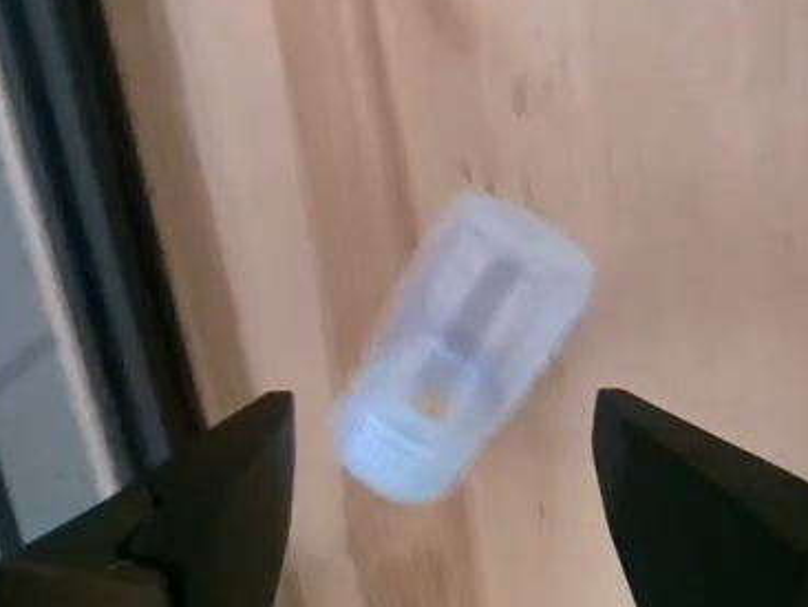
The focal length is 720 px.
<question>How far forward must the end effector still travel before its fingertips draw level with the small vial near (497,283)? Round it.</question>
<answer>Around 0.06 meters.</answer>
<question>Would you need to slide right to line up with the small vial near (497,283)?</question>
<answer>Yes.</answer>
